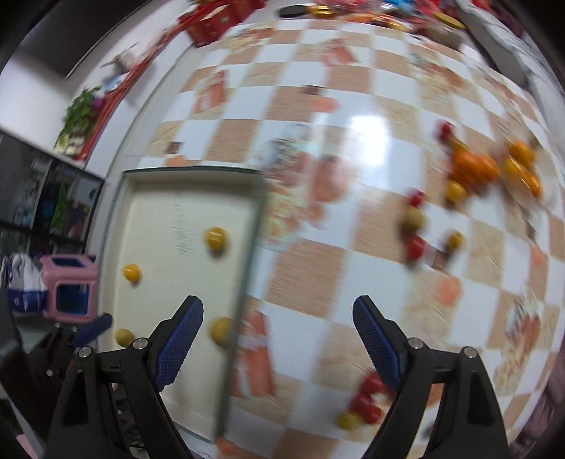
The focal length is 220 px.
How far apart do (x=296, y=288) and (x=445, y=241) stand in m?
0.155

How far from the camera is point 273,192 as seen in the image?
216 millimetres

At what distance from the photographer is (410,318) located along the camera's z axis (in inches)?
6.43

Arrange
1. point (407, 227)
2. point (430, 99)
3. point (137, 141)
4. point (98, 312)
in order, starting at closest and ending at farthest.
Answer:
point (407, 227) → point (430, 99) → point (98, 312) → point (137, 141)

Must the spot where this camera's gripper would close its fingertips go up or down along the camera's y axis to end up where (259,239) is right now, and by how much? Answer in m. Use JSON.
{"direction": "up", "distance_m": 0.038}

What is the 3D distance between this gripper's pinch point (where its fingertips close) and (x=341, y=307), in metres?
0.080

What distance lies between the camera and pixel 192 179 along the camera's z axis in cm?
22.7

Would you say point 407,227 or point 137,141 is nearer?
point 407,227

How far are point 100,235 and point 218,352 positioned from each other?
1408 mm

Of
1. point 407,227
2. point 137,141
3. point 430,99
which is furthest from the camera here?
point 137,141

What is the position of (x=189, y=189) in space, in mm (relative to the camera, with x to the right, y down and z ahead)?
(-103, -61, 235)

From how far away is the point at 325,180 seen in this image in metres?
0.205

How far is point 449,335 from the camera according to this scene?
0.484ft

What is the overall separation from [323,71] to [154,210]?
0.298 metres

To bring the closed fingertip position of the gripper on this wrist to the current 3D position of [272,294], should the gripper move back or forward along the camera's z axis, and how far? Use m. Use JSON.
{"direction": "forward", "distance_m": 0.070}

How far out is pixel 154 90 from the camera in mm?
1157

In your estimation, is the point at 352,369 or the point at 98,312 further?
the point at 98,312

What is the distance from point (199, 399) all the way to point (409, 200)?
12.20 inches

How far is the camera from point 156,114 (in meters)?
1.153

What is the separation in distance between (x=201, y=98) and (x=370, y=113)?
0.811 ft

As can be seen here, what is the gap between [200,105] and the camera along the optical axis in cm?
26.8

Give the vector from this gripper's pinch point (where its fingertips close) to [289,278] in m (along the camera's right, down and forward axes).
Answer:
(0.010, -0.002, 0.069)

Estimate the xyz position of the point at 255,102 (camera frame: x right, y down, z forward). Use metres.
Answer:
(-0.029, -0.184, 0.246)

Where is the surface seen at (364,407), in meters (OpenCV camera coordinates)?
(0.079, 0.150, 0.142)

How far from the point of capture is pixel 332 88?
22.3 cm

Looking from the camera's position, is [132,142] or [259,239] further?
[132,142]

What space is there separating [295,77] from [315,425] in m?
0.429
